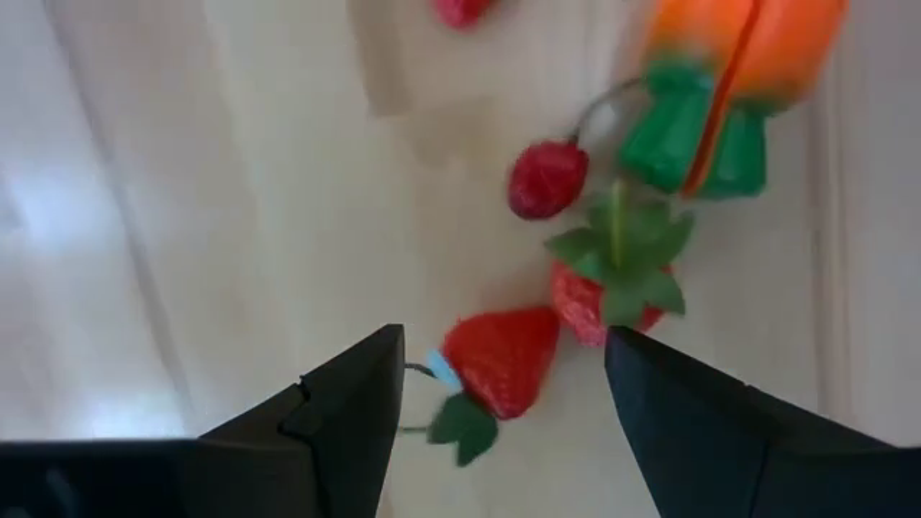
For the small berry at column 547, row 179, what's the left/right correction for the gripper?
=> 1.3 cm to the right.
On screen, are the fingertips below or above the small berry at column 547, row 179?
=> Below.
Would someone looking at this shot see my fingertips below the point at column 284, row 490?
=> No.
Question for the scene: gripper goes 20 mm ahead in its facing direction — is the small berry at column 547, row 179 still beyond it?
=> Yes.
